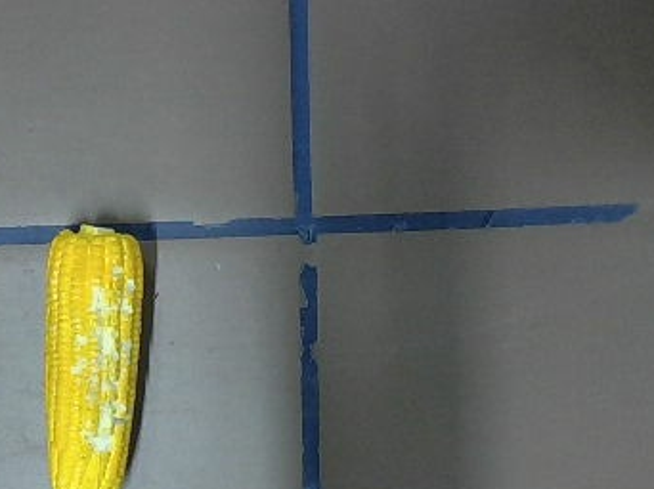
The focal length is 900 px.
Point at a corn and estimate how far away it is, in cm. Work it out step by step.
Pixel: (94, 272)
Endpoints: (46, 387), (134, 392)
Apparent size = √((134 − 46)² + (392 − 387)²) = 88 px
Actual size ≈ 4.6 cm
Distance from the camera = focal length × actual size ÷ apparent size = 900 × 4.6 ÷ 88 = 47.0 cm
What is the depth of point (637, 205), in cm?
49.2
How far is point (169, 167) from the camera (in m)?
0.486
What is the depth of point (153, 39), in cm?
47.1
